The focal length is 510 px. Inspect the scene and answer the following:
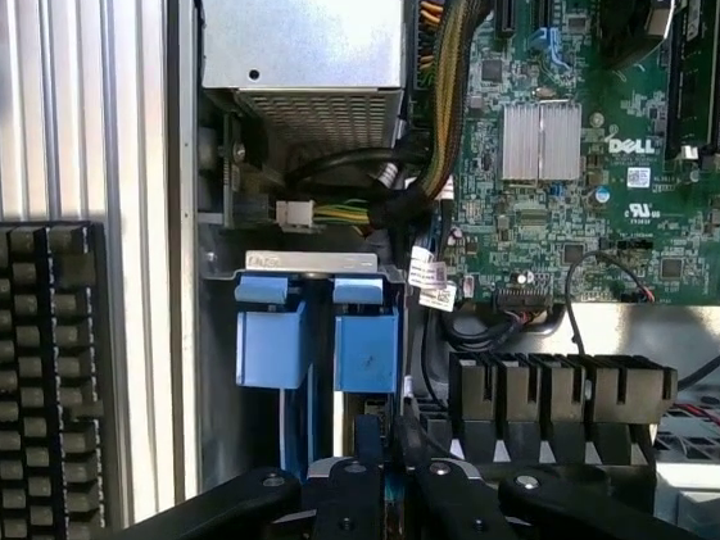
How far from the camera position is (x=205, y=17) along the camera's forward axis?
0.16m

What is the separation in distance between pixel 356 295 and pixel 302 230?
0.08 m

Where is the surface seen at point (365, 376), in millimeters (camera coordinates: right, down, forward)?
(2, 36, 172)

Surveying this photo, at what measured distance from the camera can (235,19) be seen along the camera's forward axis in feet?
0.51

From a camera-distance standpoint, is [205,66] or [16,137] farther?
[16,137]

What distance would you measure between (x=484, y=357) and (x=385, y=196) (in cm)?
9.5

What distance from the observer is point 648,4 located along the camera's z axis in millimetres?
231

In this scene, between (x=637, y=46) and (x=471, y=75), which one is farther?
(x=471, y=75)

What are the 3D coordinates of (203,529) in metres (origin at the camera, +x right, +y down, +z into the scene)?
(-0.027, 0.044, 0.084)

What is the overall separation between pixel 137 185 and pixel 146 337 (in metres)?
0.10

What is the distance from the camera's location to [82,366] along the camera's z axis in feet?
1.00

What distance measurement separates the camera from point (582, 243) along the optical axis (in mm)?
305

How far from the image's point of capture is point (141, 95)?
329 millimetres

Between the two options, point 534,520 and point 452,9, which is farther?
point 452,9

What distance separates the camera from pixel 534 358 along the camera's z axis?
0.832 feet

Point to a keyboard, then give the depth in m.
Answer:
(16,388), 0.306 m

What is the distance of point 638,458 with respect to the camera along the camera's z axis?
0.23 m

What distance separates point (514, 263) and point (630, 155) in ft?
0.30
